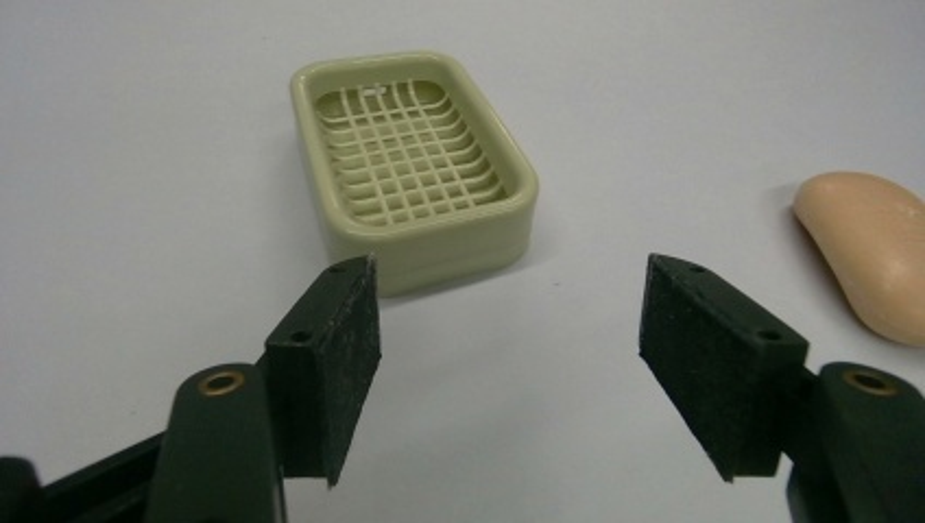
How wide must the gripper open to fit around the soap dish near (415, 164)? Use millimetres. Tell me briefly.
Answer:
To fit around the soap dish near (415, 164), the fingers should spread 83 millimetres.
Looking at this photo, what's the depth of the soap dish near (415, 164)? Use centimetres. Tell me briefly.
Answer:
The distance between the lens and the soap dish near (415, 164) is 21.3 centimetres.
